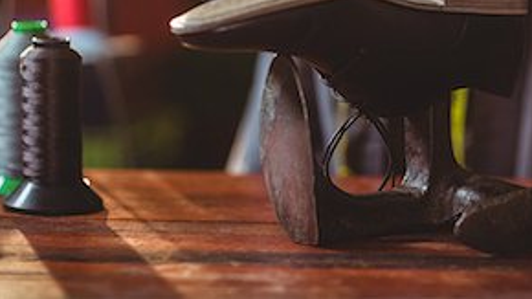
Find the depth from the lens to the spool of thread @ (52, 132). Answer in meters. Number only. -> 1.44
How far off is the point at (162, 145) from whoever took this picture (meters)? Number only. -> 3.41
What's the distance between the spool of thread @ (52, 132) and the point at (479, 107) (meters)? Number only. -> 0.47
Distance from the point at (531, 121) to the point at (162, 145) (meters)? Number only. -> 1.68
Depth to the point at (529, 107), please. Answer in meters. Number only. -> 1.80
